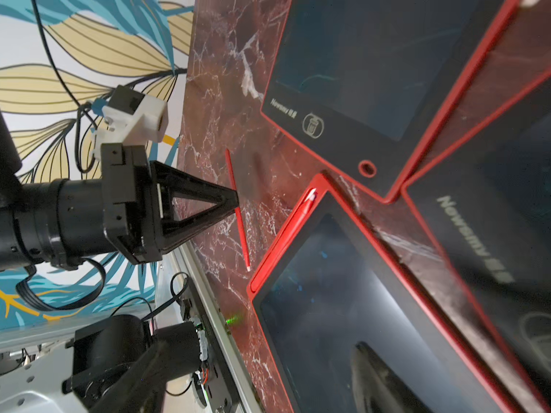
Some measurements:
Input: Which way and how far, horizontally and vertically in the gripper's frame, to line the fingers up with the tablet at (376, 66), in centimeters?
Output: Right by 6.2 cm, up by 9.6 cm.
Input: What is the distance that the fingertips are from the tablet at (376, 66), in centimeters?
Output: 14.3 cm.
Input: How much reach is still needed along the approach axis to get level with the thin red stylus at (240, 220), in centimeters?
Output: 17.0 cm.
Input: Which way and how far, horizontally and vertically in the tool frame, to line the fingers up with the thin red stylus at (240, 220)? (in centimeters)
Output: Left by 2.0 cm, down by 3.5 cm.
